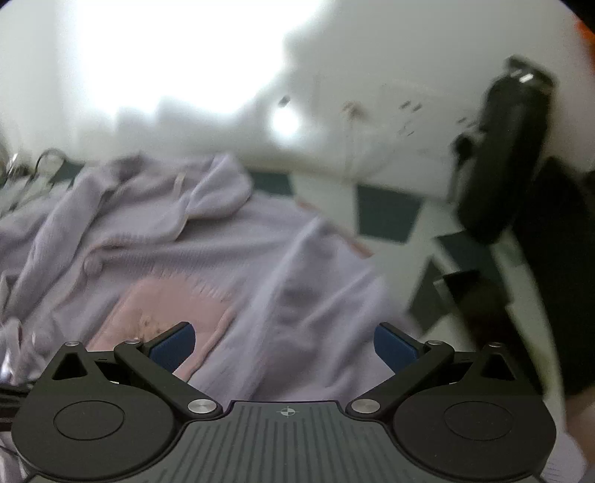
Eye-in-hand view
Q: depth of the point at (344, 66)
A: 30.2 cm.
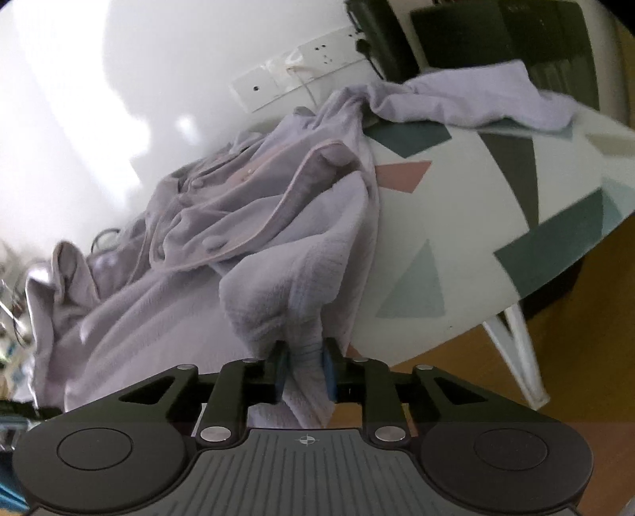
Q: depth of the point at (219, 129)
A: 59.3 cm.
